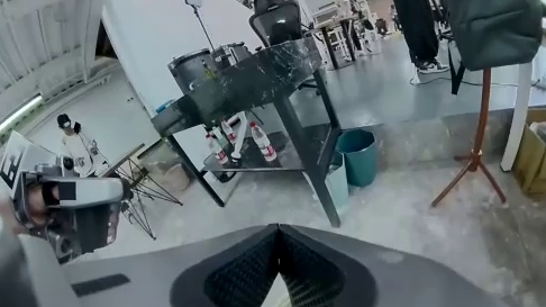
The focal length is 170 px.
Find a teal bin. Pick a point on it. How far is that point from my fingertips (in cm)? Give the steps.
Where the fingertips would meet: pixel (267, 224), depth: about 10.7 cm
Teal bin: pixel (357, 143), depth: about 98.8 cm
Ahead = object depth - fingertip depth = 98.8 - 10.7 = 88.1 cm
Right of the fingertips: about 49.5 cm
Down from the fingertips: about -6.1 cm
Straight-line distance = sqrt(ahead^2 + right^2 + down^2) = sqrt(88.1^2 + 49.5^2 + (-6.1)^2) = 101.2 cm
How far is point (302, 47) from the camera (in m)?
0.620
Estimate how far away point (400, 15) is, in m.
1.054
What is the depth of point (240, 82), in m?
0.509
